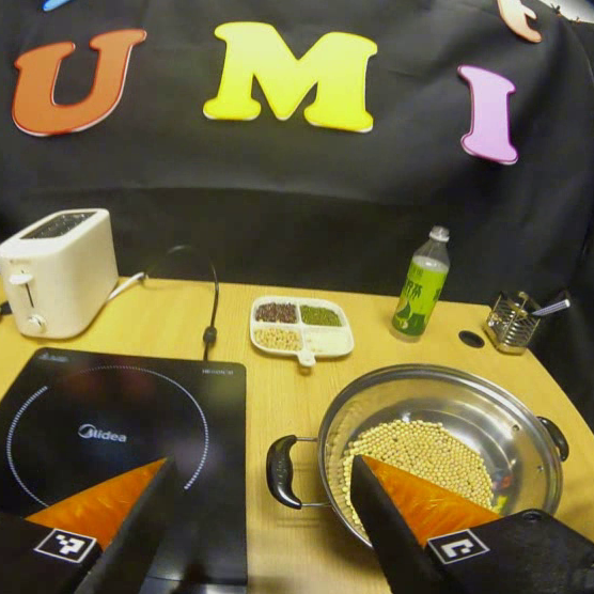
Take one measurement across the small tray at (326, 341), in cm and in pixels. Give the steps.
Real size ≈ 15.3 cm
Edge pixels: (250, 328), (352, 335)
Size in the image = √((352 - 250)² + (335 - 328)²) = 102 px
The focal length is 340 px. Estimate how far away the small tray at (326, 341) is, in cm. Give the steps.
Depth = focal length × real size / size in the image = 340 × 15.3 / 102 = 51.0 cm
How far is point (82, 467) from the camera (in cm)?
22.5
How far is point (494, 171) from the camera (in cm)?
61.2
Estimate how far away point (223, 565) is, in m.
0.173
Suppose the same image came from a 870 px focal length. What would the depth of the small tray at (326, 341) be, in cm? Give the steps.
Depth = focal length × real size / size in the image = 870 × 15.3 / 102 = 130.5 cm
